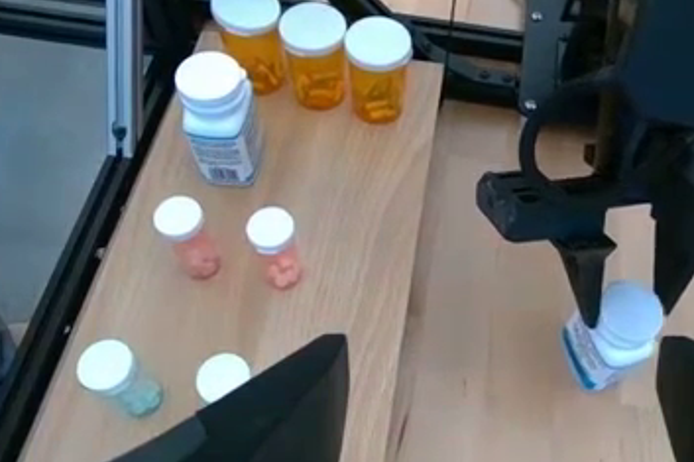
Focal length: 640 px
How far from the tips of my gripper is the white bottle at x=606, y=350? Tell me briefly.
=> I'd put it at 28.7 cm.
How far are the tips of the gripper jaws from the white cap at x=313, y=22? Tell me briefly.
=> Around 37.8 cm, I'd say.
